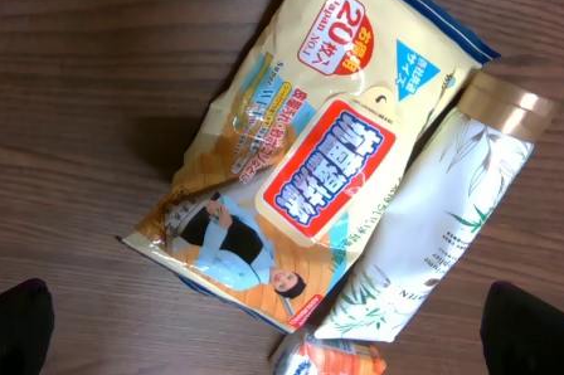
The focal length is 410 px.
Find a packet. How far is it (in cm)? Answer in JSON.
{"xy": [361, 58], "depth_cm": 20.5}
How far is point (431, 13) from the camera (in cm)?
21.8
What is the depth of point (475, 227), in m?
0.242
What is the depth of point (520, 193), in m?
0.294
